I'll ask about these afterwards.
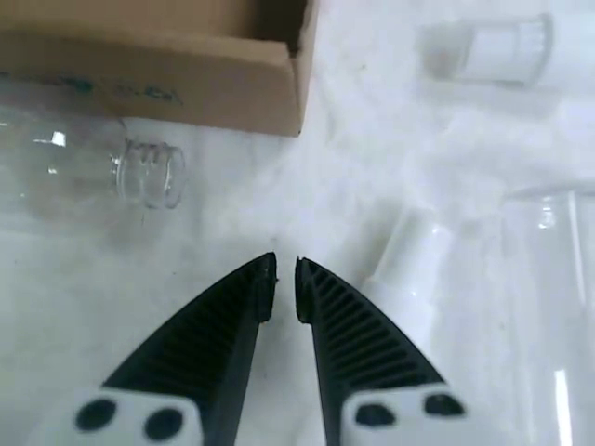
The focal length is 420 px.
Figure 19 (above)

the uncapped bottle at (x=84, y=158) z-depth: 0.15 meters
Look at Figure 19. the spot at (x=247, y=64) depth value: 0.10 meters
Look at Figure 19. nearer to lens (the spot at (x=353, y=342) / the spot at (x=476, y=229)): The spot at (x=353, y=342)
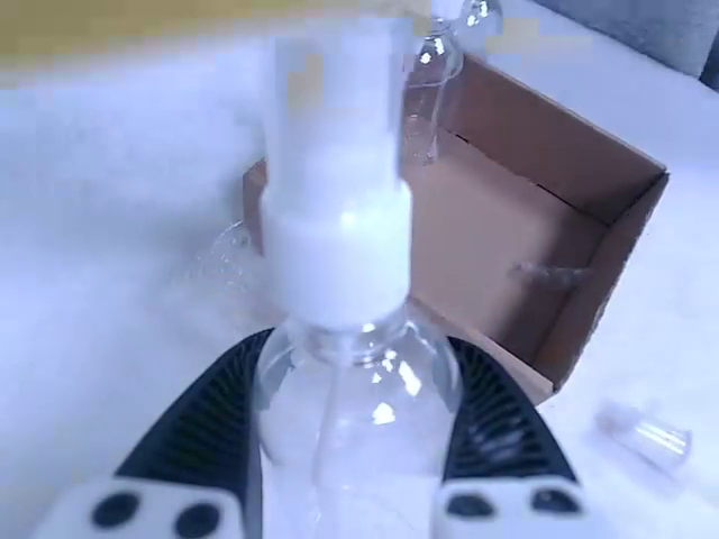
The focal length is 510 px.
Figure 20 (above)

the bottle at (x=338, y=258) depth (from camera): 0.08 meters
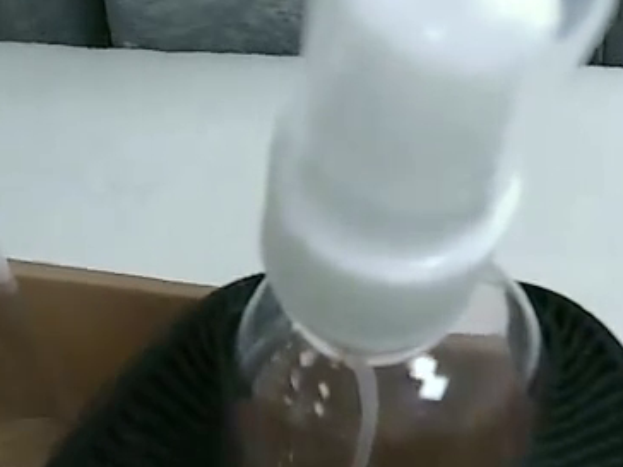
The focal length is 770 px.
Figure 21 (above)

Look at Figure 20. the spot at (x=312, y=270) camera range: 0.09 meters
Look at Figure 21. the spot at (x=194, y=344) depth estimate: 0.11 meters
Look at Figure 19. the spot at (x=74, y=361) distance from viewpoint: 0.14 meters
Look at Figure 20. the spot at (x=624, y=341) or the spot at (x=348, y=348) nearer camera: The spot at (x=348, y=348)
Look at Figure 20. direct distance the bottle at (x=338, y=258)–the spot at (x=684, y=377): 0.25 meters
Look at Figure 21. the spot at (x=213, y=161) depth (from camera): 0.29 meters
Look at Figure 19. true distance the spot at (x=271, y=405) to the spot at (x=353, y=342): 0.05 meters
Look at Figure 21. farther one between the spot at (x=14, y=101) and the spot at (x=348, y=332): The spot at (x=14, y=101)
